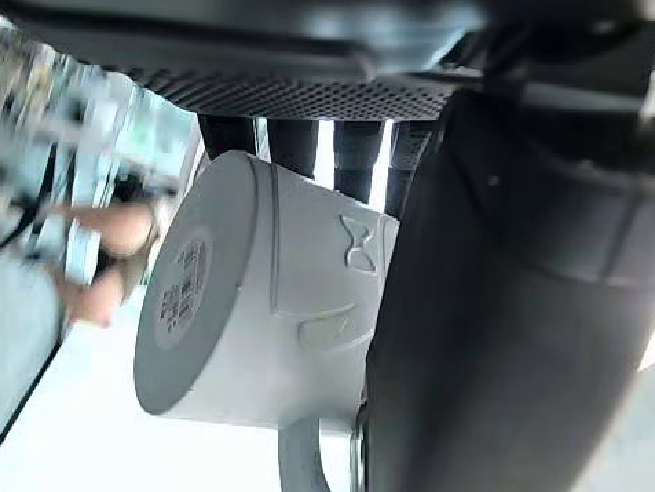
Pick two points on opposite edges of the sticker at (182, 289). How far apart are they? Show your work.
Physical size ~ 2.8 cm
Edge pixels: (167, 349), (197, 237)
Apparent size = sqrt((197 - 167)**2 + (349 - 237)**2) = 116 px
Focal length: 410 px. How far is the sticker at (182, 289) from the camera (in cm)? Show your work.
Distance = focal length * physical size / apparent size = 410 * 2.8 / 116 = 9.9 cm
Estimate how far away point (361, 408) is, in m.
0.087
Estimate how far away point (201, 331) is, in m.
0.090
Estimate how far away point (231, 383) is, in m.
0.086
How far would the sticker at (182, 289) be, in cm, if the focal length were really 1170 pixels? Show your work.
Distance = focal length * physical size / apparent size = 1170 * 2.8 / 116 = 28.2 cm
